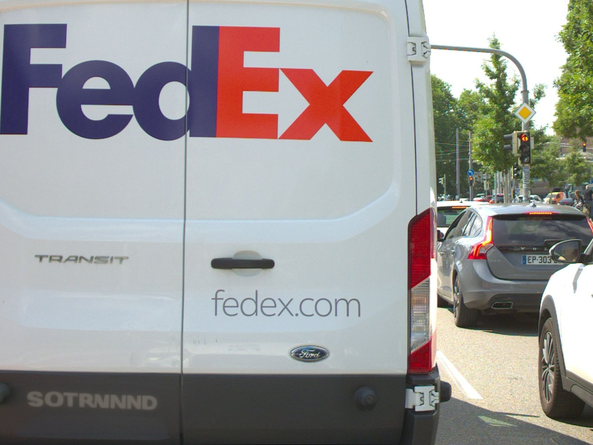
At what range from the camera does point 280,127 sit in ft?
15.7

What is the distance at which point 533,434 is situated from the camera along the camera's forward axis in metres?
8.41

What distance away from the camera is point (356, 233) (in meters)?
4.80

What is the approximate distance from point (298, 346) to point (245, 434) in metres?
0.38

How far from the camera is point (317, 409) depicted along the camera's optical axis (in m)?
4.71

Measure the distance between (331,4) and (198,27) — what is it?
511 mm

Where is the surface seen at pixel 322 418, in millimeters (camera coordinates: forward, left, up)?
(4682, -94, -717)

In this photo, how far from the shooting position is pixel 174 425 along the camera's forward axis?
4715 mm

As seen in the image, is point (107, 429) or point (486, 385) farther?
point (486, 385)

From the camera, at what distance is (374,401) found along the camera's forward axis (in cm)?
471

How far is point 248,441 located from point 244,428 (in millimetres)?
48

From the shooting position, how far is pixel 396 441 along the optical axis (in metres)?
4.74

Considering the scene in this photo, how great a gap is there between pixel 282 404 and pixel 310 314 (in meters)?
0.35

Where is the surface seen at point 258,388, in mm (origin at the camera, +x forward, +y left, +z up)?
(4673, 138, -607)

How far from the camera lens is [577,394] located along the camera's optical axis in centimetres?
835

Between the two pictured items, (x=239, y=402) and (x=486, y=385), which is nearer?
(x=239, y=402)

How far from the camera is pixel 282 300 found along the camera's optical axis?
4.77m

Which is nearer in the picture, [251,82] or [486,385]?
[251,82]

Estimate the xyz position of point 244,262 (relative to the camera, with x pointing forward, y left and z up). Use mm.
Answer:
(4774, 198, -150)

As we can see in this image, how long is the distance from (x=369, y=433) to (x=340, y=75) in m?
1.34

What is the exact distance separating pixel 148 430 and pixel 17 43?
155 centimetres
